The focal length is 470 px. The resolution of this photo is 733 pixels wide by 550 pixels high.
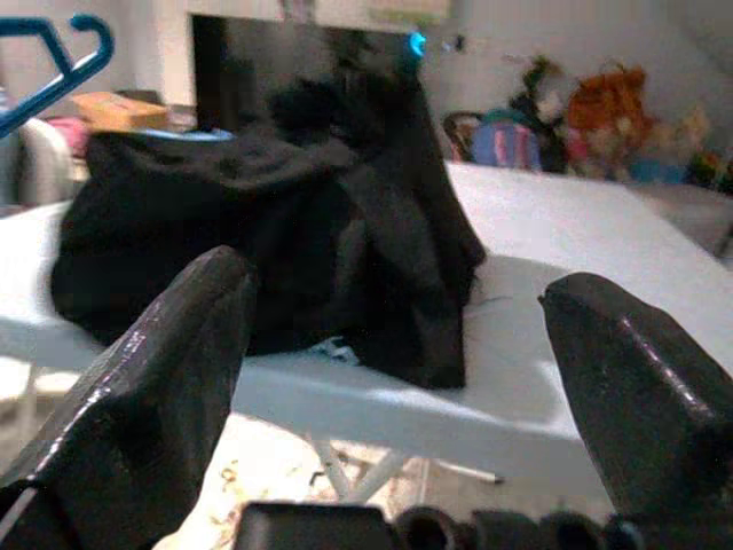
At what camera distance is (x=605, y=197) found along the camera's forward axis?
79.1 centimetres

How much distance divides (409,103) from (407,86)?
0.058 feet

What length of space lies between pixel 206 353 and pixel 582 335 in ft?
0.218

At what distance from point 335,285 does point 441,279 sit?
6.1cm

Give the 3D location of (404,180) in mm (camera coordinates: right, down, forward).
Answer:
(26, -60, 314)

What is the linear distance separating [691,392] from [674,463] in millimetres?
10

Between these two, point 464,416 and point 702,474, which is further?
point 464,416

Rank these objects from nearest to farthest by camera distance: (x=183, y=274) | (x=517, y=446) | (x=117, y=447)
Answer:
(x=117, y=447) → (x=183, y=274) → (x=517, y=446)

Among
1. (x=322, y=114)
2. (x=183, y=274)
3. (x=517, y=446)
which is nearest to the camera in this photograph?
(x=183, y=274)

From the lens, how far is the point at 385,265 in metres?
0.269

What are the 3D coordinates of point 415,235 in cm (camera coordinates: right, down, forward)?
(2.9, -2.1, 28.0)

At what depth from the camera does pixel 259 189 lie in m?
0.268

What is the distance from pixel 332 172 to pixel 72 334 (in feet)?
0.647

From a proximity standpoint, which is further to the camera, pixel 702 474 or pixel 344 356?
pixel 344 356

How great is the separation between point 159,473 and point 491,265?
434 millimetres

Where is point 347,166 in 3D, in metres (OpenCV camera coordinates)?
(-0.012, -0.068, 0.304)

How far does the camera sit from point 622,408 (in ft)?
0.245

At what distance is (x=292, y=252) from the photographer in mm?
272

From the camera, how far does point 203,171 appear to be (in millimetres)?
268

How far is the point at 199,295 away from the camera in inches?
3.01

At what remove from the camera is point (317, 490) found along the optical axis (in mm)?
1034

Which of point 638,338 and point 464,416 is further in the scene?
point 464,416

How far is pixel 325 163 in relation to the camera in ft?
0.988
